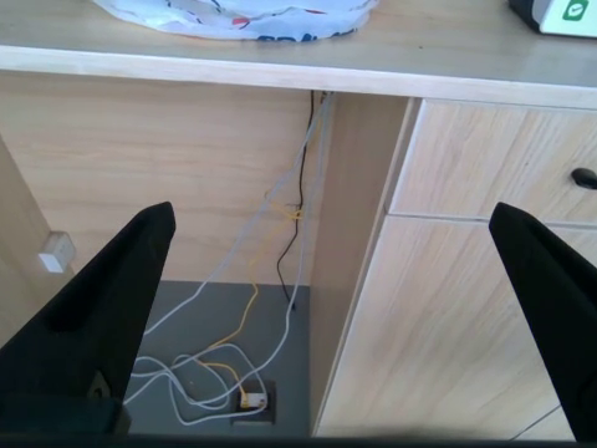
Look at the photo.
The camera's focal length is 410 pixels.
In this picture, how far from the camera is the cabinet fronts at (505, 162)? (in cm) Tell me briefly.
Estimated at 37.5 cm.

How much greater is the camera distance to the spot at (330, 149) than to the spot at (419, 347)? (in cm) Answer in a sentence.
It's 25.4 cm farther away.

What's the distance from my viewpoint to the spot at (107, 91)? (in cm) Answer in a sentence.
I'd estimate 86.5 cm.

